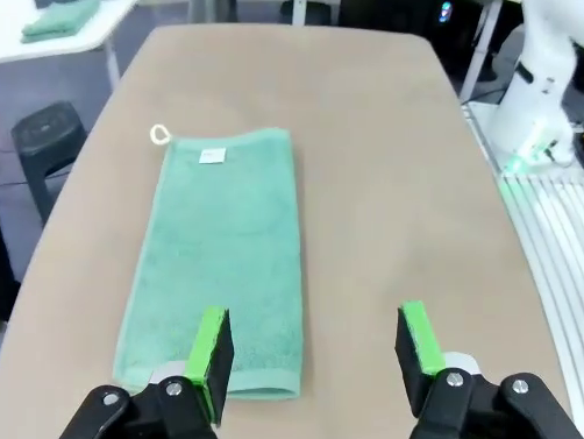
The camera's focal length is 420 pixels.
**Depth reading at the spot at (55, 338) (centimeters)?**
38 cm

**between the spot at (561, 282) and the spot at (218, 178) which is further from camera**
the spot at (561, 282)

**What is the distance between the camera and the spot at (410, 54) (centimeters)?**
78 cm

